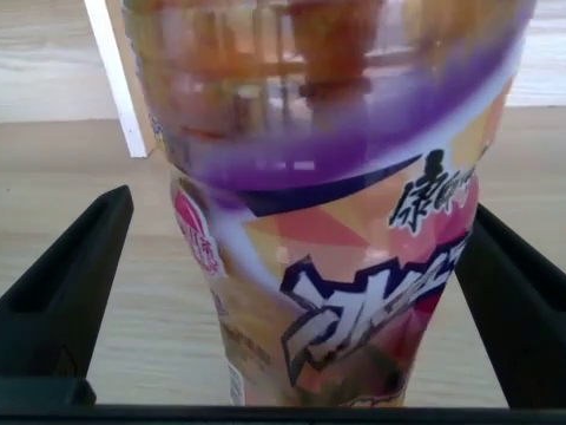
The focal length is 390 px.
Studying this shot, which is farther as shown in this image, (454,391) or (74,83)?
(74,83)

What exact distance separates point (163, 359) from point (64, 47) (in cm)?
37.9

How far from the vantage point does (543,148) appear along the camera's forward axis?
329mm

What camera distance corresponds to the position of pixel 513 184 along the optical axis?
0.291 m

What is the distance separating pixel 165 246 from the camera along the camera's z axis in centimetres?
25.7

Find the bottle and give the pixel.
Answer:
(328, 236)

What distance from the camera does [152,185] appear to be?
321mm

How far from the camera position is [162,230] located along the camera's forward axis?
0.270 meters

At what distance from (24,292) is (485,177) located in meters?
0.306

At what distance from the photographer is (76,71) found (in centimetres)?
41.8

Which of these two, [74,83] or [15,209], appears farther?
[74,83]

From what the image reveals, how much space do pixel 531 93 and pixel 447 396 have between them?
33.2cm

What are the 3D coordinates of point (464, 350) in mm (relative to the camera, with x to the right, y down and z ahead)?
(83, 64, 184)

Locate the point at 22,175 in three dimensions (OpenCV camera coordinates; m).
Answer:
(-0.252, -0.036, 0.355)

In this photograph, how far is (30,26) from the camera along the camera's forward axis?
0.396 m

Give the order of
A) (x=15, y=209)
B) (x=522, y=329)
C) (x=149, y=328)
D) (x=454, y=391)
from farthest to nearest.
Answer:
1. (x=15, y=209)
2. (x=149, y=328)
3. (x=454, y=391)
4. (x=522, y=329)

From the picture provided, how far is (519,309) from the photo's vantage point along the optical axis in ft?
0.279

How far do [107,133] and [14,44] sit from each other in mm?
147
